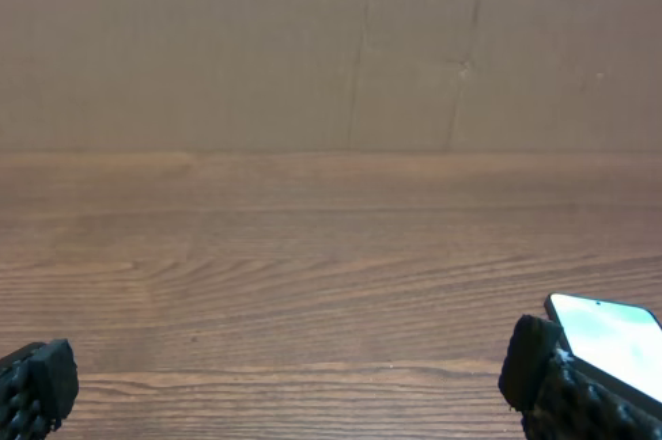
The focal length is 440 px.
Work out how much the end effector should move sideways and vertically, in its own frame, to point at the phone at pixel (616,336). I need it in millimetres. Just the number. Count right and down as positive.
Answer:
(254, 153)
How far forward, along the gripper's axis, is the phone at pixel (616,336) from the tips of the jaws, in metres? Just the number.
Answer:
0.179
